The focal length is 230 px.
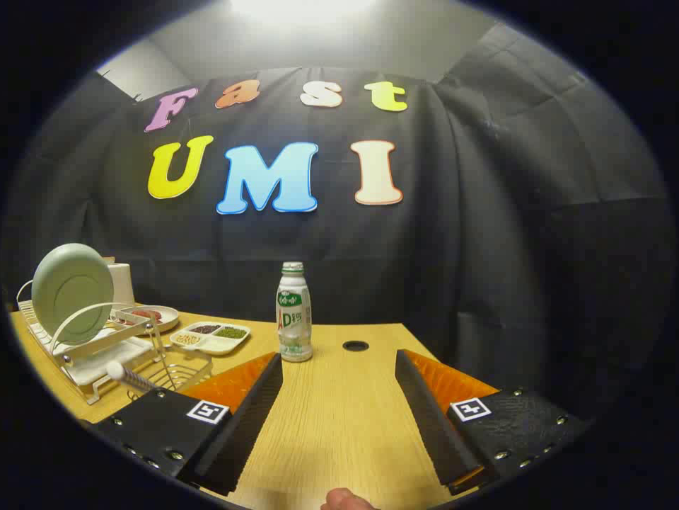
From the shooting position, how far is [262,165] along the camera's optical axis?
745 millimetres

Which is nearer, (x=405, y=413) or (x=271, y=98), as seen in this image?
(x=405, y=413)

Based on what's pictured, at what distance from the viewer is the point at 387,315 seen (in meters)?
0.744

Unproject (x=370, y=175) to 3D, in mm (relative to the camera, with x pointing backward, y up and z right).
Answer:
(-759, 318, 106)

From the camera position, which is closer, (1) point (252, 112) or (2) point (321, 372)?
(2) point (321, 372)

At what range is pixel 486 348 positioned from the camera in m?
0.555

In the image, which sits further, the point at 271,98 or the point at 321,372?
the point at 271,98

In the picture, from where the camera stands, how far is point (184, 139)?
717mm

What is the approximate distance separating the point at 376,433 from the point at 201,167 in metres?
1.001

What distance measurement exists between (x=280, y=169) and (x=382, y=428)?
0.840m

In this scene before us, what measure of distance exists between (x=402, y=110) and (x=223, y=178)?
0.792 meters

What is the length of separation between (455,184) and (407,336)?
595 millimetres

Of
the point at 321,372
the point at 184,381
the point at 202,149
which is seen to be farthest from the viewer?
the point at 202,149

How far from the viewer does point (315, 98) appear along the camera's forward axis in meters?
0.764

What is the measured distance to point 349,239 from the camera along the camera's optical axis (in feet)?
2.457

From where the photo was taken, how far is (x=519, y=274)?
517mm

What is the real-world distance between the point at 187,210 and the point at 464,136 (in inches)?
42.38

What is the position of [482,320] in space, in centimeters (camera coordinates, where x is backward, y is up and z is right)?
(-59.8, -22.9, 44.5)

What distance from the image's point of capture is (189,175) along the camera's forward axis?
717 millimetres

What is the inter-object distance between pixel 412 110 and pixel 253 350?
1.103m

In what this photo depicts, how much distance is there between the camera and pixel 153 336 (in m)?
0.371

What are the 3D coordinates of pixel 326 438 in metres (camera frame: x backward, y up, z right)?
(-0.171, -0.222, -0.015)

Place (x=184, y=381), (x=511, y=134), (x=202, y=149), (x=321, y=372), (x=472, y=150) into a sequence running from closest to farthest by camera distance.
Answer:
1. (x=184, y=381)
2. (x=321, y=372)
3. (x=511, y=134)
4. (x=472, y=150)
5. (x=202, y=149)
